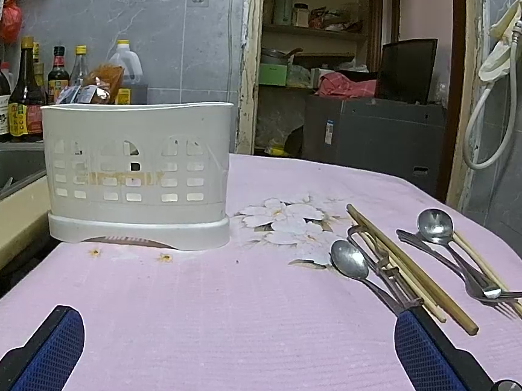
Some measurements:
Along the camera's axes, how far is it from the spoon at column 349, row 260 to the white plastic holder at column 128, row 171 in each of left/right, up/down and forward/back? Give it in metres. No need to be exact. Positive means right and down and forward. [-0.19, -0.08, +0.01]
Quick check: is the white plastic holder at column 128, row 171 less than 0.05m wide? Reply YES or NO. NO
